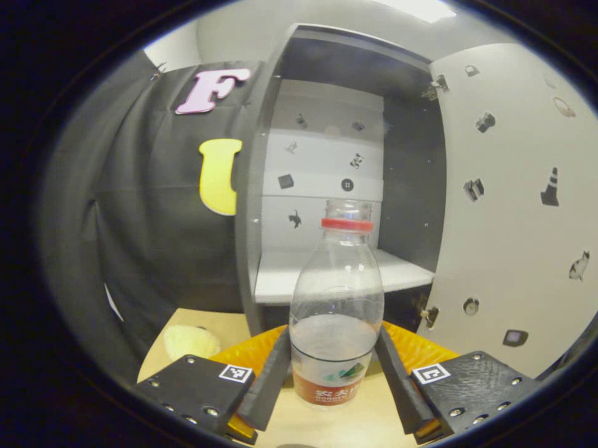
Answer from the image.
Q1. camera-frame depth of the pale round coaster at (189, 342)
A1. About 36.4 centimeters

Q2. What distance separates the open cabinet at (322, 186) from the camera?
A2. About 55.9 centimeters

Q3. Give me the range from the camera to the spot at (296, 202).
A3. About 55.2 centimeters

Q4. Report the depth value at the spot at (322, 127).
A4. About 54.4 centimeters

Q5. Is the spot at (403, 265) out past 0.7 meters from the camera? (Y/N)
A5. N

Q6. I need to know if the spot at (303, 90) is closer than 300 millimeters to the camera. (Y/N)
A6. N

